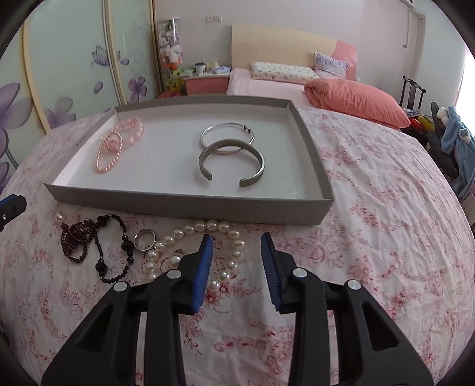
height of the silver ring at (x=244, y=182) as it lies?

about 0.6 inches

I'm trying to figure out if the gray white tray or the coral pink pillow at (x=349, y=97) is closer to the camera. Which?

the gray white tray

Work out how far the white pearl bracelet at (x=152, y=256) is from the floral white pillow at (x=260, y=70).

about 67.6 inches

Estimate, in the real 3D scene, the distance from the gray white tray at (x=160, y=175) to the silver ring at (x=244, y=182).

about 3.6 inches

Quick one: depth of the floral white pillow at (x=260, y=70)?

about 54.1 inches

